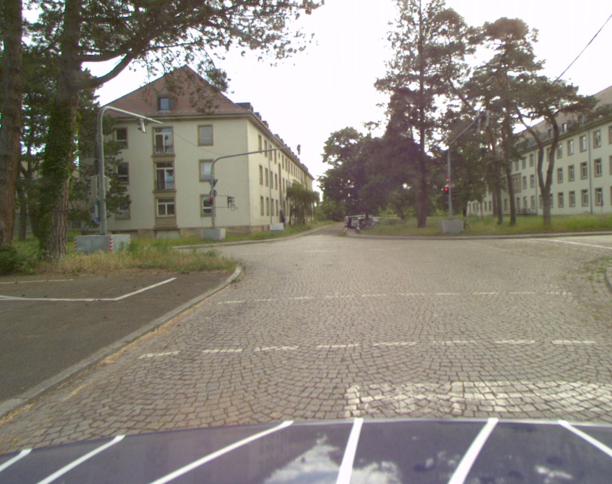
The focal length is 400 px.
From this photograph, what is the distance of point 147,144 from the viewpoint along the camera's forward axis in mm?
41277

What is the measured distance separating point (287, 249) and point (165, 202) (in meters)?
24.3

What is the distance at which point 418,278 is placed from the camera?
10.1 metres

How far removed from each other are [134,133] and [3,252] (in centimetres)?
3144

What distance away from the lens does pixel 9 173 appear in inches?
509

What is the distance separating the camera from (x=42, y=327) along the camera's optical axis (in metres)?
7.21

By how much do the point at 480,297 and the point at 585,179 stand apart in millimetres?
51264

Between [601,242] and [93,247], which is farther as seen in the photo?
[601,242]

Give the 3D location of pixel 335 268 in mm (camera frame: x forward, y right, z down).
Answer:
(12912, 1047, 845)

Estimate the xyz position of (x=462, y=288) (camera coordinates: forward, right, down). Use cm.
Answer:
(846, 350, 103)

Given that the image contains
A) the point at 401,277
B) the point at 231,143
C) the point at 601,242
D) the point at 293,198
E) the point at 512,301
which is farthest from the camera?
the point at 293,198

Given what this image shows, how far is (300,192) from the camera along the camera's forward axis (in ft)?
193

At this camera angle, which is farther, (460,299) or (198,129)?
(198,129)

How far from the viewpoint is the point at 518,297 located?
24.2 ft

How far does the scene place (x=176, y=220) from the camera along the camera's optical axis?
1631 inches

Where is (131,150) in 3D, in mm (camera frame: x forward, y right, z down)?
(41516, -16720, -9082)

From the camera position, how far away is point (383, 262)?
13600mm

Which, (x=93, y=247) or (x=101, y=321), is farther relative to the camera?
(x=93, y=247)

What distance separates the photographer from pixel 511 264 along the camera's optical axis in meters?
11.8

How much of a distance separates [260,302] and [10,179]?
371 inches

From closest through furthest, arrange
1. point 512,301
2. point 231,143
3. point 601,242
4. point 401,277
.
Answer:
point 512,301 < point 401,277 < point 601,242 < point 231,143

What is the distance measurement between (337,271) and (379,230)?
73.0ft

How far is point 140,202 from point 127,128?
735 centimetres
